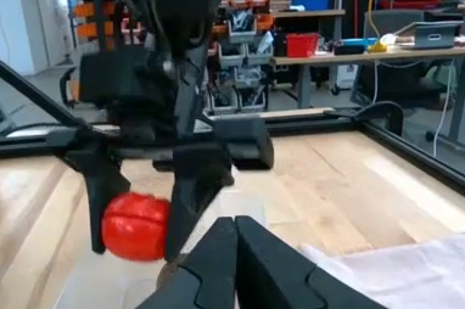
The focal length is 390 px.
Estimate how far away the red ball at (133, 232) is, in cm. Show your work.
Actual size ~ 4.6 cm
Edge pixels: (130, 259), (139, 193)
Size in pixels = sqrt((139 - 130)**2 + (259 - 193)**2) = 67 px
Distance from the camera = focal length * actual size / size in pixels = 390 * 4.6 / 67 = 26.8 cm
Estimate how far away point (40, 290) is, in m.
0.372
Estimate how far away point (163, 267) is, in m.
0.392
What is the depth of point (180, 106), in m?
0.300
